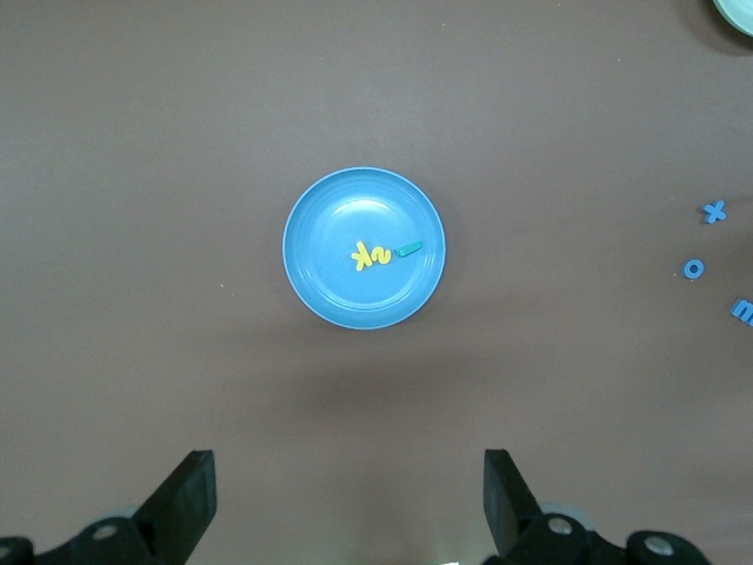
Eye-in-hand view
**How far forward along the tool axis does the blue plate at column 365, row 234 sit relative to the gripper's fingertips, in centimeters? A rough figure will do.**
41 cm

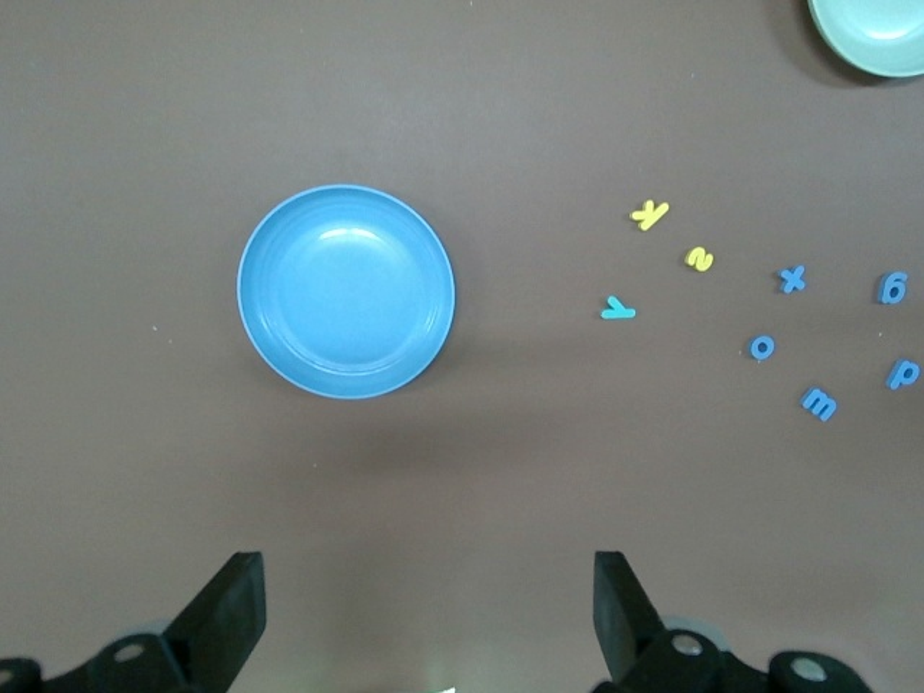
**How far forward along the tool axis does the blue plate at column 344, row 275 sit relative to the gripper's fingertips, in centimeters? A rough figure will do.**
37 cm

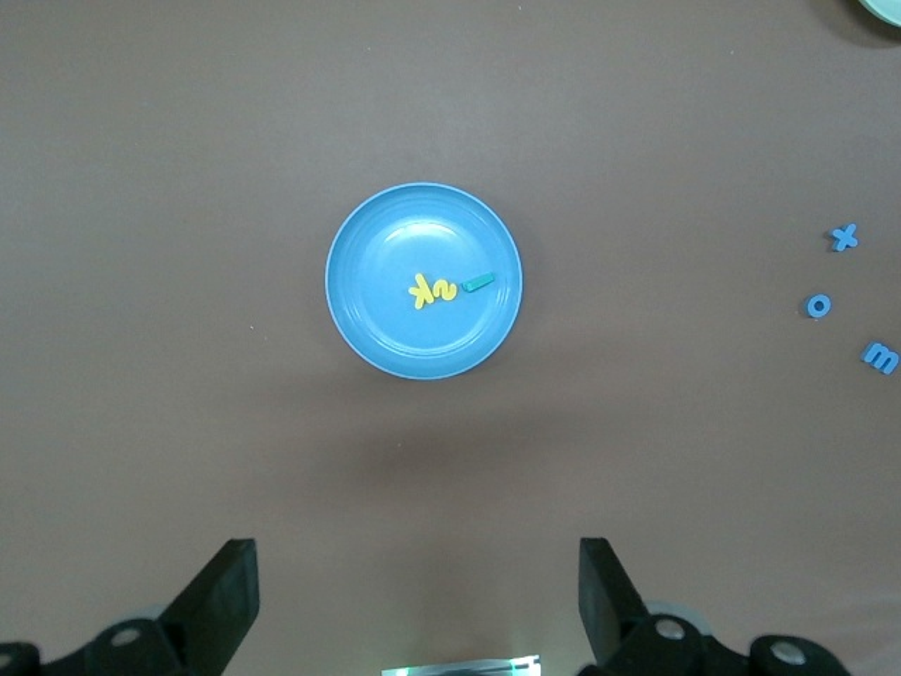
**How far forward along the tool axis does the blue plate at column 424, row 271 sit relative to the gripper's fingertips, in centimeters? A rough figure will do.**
41 cm

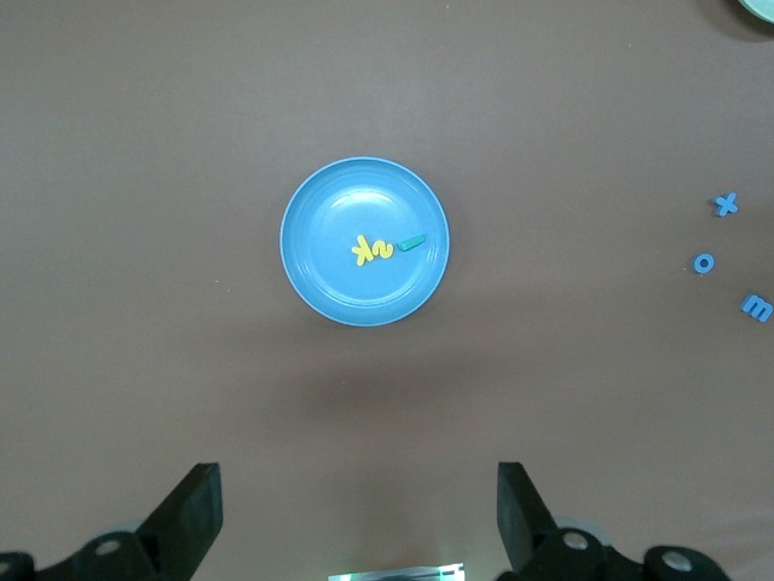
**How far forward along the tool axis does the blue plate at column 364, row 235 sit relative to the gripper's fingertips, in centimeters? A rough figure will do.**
41 cm

